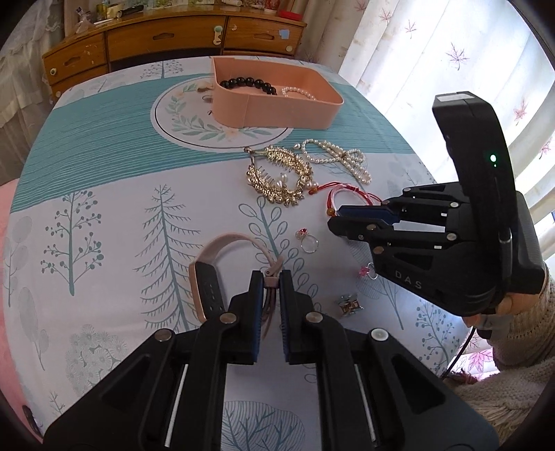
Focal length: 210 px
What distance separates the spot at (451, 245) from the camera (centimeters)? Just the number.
9.6
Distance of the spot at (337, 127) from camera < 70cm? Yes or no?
Yes.
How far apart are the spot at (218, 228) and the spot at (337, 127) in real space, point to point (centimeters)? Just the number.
23.4
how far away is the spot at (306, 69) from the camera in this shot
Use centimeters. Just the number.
29.6
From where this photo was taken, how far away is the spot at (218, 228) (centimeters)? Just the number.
16.9
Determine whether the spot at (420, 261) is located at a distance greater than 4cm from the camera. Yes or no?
Yes.
